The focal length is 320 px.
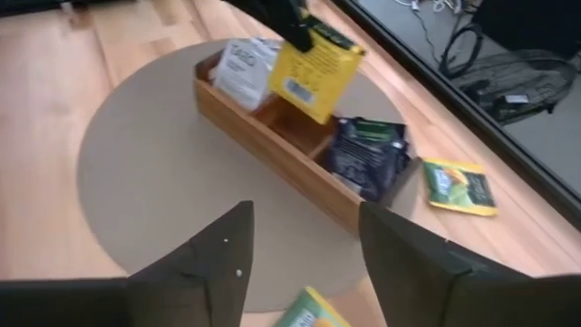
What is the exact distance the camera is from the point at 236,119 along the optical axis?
1.092ft

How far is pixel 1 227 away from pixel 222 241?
324mm

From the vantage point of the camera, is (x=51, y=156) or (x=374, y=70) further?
(x=374, y=70)

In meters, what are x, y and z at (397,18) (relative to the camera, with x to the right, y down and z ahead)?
(0.733, -1.001, 2.190)

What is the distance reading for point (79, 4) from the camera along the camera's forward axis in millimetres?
484

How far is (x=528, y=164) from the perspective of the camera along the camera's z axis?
14.53 inches

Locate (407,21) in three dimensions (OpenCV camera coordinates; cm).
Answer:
(79.4, -97.3, 217.3)

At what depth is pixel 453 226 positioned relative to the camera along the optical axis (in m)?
0.33

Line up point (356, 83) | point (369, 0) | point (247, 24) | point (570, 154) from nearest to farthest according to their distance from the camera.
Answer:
point (356, 83) < point (247, 24) < point (570, 154) < point (369, 0)

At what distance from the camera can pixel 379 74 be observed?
462 millimetres

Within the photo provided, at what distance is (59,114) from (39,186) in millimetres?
99

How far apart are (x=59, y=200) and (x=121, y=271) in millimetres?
103

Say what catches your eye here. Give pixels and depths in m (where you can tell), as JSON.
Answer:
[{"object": "wooden tray", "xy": [282, 138]}, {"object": "yellow tea packet", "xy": [314, 70], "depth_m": 0.263}, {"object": "white packet", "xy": [246, 70], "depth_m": 0.331}]

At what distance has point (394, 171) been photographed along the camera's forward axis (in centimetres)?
27.8

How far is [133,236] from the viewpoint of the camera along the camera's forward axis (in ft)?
0.94

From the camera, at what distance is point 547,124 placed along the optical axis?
1.69m

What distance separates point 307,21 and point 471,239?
26.5 centimetres

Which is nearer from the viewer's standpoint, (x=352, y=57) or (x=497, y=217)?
(x=352, y=57)
